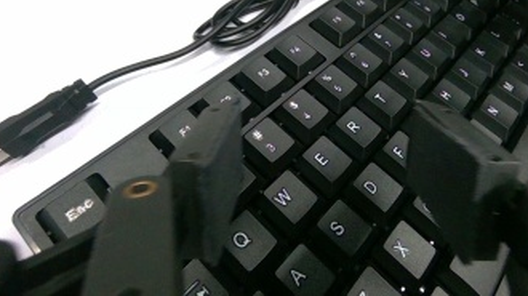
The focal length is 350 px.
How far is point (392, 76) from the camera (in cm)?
15.0
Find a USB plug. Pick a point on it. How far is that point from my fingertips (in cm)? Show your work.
Where the fingertips would meet: pixel (325, 126), depth ~ 11.4 cm
USB plug: pixel (21, 132), depth ~ 12.4 cm
Ahead = object depth - fingertip depth = 12.4 - 11.4 = 1.0 cm
Right of the fingertips ~ -10.8 cm
Down from the fingertips ~ 0.3 cm
Total distance = sqrt(ahead**2 + right**2 + down**2) = sqrt(1.0**2 + (-10.8)**2 + 0.3**2) = 10.9 cm
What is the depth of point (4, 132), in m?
0.123
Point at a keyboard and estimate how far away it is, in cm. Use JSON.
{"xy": [424, 36], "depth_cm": 17.3}
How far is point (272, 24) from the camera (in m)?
0.175
